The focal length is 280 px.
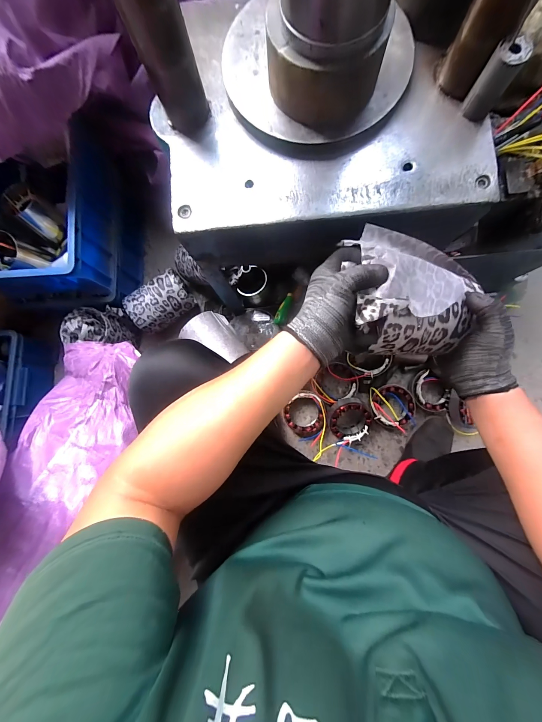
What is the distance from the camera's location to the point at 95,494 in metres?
0.26

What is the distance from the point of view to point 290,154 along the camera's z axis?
40.5cm

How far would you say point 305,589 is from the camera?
0.25 metres

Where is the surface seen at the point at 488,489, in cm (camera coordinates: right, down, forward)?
(32.4, 19.2, 41.4)

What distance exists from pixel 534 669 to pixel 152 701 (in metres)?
0.26

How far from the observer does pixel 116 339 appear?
732 millimetres

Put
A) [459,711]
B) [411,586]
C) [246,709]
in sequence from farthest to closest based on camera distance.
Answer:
1. [411,586]
2. [459,711]
3. [246,709]

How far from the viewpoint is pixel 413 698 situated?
16.9cm

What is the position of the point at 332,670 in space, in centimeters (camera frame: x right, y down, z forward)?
(4.3, 21.6, 19.4)

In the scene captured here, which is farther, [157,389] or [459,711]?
[157,389]

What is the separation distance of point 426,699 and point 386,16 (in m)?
0.61

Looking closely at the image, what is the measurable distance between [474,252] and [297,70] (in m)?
0.47

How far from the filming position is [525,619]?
1.097ft

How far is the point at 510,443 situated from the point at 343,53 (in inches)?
19.34

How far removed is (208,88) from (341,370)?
25.05 inches

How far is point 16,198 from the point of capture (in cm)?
62.9

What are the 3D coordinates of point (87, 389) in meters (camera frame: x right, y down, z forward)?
(-0.392, 0.062, 0.593)

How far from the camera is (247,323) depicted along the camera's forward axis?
78.7 cm

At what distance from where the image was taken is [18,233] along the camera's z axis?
64.8 cm

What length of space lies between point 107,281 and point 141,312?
4.14 inches

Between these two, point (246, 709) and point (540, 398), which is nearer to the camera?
point (246, 709)

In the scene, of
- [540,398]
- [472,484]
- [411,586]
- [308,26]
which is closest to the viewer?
[411,586]
